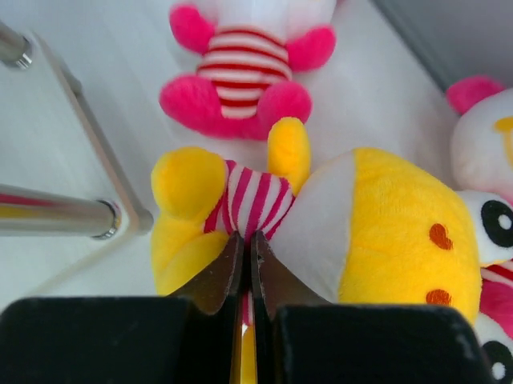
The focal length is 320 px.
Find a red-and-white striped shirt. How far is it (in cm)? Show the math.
Position in the image: (244, 59)
Opposite edges: (217, 91), (272, 36)
Span in the image = √((272 - 217)² + (91 - 36)²) = 78 px
Actual span ≈ 6.1 cm
Distance from the camera = focal length · actual span / span in the image = 320 · 6.1 / 78 = 25.0 cm
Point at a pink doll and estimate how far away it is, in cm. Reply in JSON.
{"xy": [252, 43], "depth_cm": 23.7}
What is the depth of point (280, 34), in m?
0.240
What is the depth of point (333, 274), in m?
0.142
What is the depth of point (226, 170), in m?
0.156
